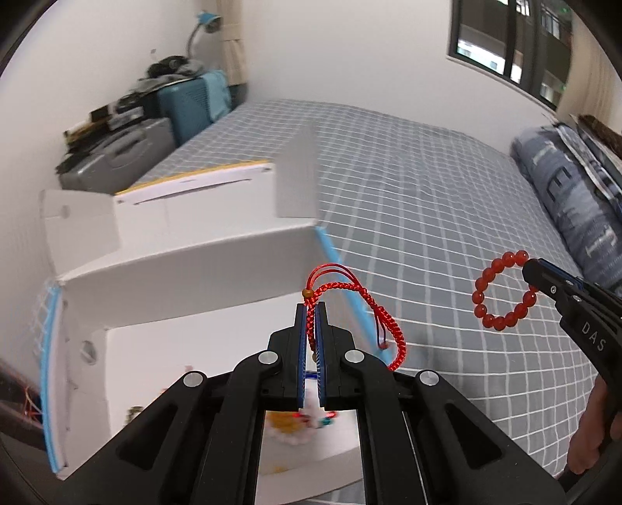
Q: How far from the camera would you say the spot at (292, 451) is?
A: Approximately 194 mm.
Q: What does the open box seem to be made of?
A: It seems to be made of cardboard.
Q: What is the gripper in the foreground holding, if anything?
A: It is holding a red braided cord between its jaws.
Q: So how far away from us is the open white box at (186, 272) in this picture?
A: That's 239 mm.
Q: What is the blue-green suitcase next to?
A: It is next to a grey case, by the wall beside the bed.
